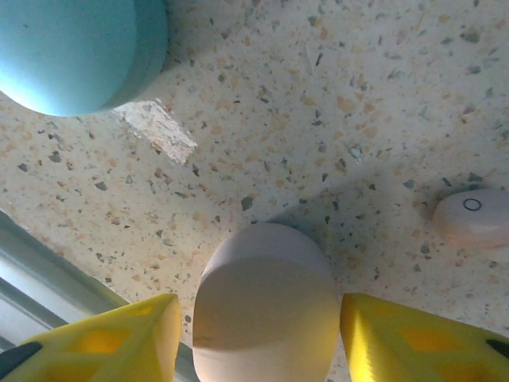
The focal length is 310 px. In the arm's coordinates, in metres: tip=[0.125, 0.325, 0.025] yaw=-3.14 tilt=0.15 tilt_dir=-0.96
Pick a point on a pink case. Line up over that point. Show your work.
Pink case: at (267, 295)
Spot straight below the gripper: (260, 309)
Gap right in the picture ≈ 0.003 m
Gap up in the picture ≈ 0.012 m
Picture right, in the arm's axes = (cos(yaw), sin(yaw)) = (cos(-3.14), sin(-3.14)) = (-1.000, -0.002)
Picture up, in the arm's axes = (-sin(yaw), cos(yaw)) = (0.002, -1.000)
Move = gap right * picture right + gap up * picture up = 0.003 * (-1.000, -0.002) + 0.012 * (0.002, -1.000) = (-0.003, -0.012) m
Goal = tip + move = (0.125, 0.325) + (-0.003, -0.012) = (0.122, 0.313) m
Distance to move = sqrt((-0.003)^2 + (-0.012)^2) = 0.012 m
Lined up already (within 0.02 m)? 0.012 < 0.02, so yes
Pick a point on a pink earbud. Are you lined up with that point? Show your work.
Pink earbud: at (472, 214)
Spot straight below the gripper: (260, 309)
Gap right in the picture ≈ 0.057 m
Gap up in the picture ≈ 0.030 m
Picture right, in the arm's axes = (cos(yaw), sin(yaw)) = (cos(-3.14), sin(-3.14)) = (-1.000, -0.002)
Picture up, in the arm's axes = (-sin(yaw), cos(yaw)) = (0.002, -1.000)
Move = gap right * picture right + gap up * picture up = 0.057 * (-1.000, -0.002) + 0.030 * (0.002, -1.000) = (-0.057, -0.030) m
Goal = tip + move = (0.125, 0.325) + (-0.057, -0.030) = (0.068, 0.295) m
Distance to move = sqrt((-0.057)^2 + (-0.030)^2) = 0.064 m
Lined up (within 0.02 m)? 0.064 >= 0.02, so no
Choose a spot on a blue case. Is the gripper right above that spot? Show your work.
Blue case: at (71, 48)
Spot straight below the gripper: (260, 309)
Gap right in the picture ≈ -0.036 m
Gap up in the picture ≈ 0.071 m
Picture right, in the arm's axes = (cos(yaw), sin(yaw)) = (cos(-3.14), sin(-3.14)) = (-1.000, -0.002)
Picture up, in the arm's axes = (-sin(yaw), cos(yaw)) = (0.002, -1.000)
Move = gap right * picture right + gap up * picture up = -0.036 * (-1.000, -0.002) + 0.071 * (0.002, -1.000) = (0.036, -0.071) m
Goal = tip + move = (0.125, 0.325) + (0.036, -0.071) = (0.161, 0.254) m
Distance to move = sqrt(0.036^2 + (-0.071)^2) = 0.080 m
Lined up (within 0.02 m)? 0.080 >= 0.02, so no
